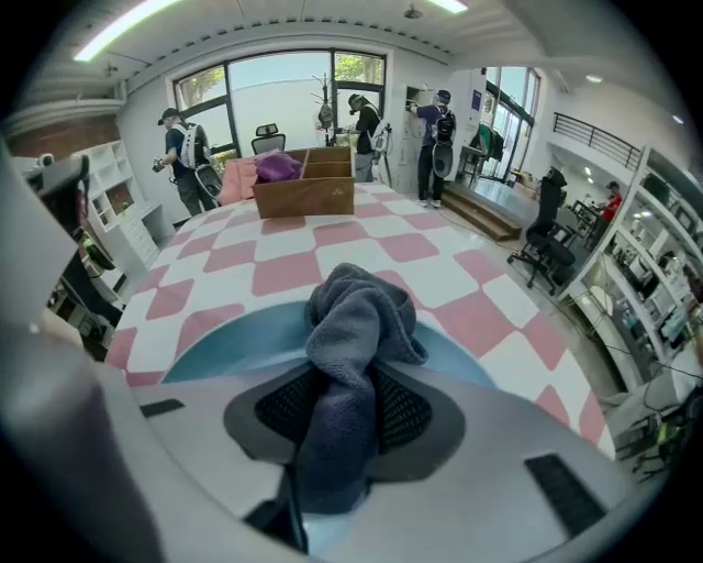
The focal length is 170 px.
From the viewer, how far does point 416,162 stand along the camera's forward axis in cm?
243.1

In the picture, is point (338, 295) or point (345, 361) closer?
point (345, 361)

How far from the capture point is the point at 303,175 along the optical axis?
10.94 inches

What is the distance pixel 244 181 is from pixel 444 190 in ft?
10.448

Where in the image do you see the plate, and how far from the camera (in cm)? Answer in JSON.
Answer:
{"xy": [225, 342], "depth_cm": 10.5}

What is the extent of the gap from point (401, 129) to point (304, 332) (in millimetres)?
3166

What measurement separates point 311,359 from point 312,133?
3.321 metres

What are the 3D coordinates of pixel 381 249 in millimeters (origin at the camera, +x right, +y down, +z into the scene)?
(46, -42, 231)

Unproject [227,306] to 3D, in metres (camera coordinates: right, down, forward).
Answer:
(-0.135, 0.031, 0.160)

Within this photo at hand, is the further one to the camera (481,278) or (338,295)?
(481,278)

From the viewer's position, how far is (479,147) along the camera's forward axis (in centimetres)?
251.1

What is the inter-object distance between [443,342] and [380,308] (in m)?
0.052

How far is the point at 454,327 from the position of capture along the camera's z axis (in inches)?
5.67

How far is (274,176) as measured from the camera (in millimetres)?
259

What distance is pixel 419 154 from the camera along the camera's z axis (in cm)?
233.8

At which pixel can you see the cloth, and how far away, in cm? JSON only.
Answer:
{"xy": [356, 330], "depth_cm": 9.1}

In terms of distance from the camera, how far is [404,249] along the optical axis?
9.12 inches

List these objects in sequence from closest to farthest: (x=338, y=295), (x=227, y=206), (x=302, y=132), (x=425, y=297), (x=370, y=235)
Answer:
1. (x=338, y=295)
2. (x=425, y=297)
3. (x=370, y=235)
4. (x=227, y=206)
5. (x=302, y=132)

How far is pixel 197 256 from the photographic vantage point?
22.9cm
